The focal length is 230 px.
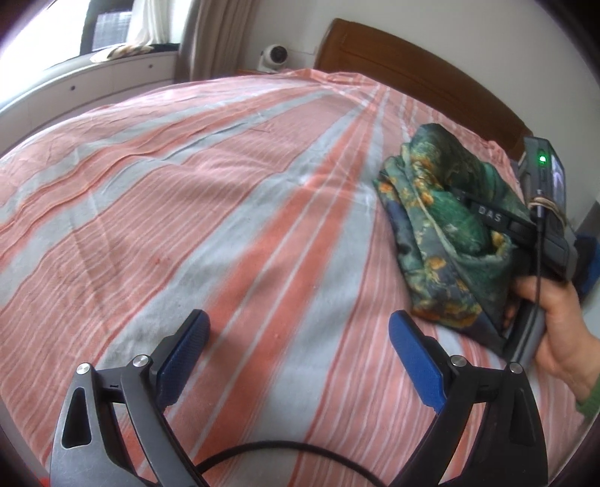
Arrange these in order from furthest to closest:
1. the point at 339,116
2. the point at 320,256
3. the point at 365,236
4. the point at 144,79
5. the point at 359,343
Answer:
the point at 144,79
the point at 339,116
the point at 365,236
the point at 320,256
the point at 359,343

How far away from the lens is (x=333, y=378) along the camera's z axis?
0.110m

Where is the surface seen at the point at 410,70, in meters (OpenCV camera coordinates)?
(0.796, -1.260, 1.132)

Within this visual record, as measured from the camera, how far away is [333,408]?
0.323 feet

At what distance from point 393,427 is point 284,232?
150 millimetres

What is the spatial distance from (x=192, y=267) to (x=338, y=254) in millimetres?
101

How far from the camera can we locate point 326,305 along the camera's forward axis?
0.140 m

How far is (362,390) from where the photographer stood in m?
0.107

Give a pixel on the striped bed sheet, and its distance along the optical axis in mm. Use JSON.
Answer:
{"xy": [188, 210], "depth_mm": 155}

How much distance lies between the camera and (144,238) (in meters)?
0.131

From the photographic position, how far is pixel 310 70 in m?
1.335

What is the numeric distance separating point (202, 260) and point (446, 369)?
0.452ft

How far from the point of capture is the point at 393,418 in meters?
0.098

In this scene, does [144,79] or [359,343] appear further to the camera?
[144,79]

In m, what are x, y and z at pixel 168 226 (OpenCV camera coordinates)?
(-0.089, -0.016, 0.142)

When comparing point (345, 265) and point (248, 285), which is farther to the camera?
point (345, 265)

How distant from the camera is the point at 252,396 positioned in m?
0.094

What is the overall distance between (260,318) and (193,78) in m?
2.005
